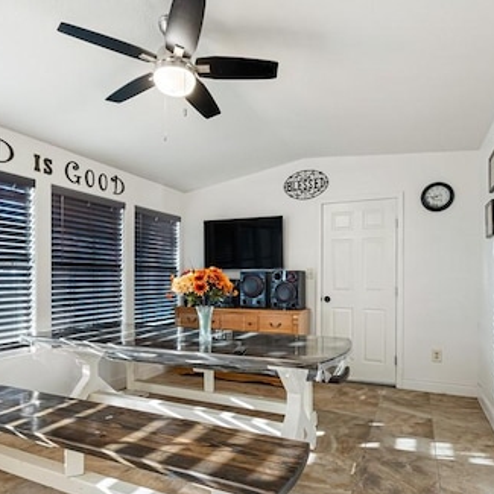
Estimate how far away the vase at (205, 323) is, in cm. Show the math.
Endpoints: (204, 305), (203, 347)
Actual size ≈ 29.9 cm
Size in the image = √((204 − 203)² + (347 − 305)²) = 42 px
Focal length ≈ 380 px
Depth = focal length × actual size ÷ size in the image = 380 × 29.9 ÷ 42 = 270.5 cm
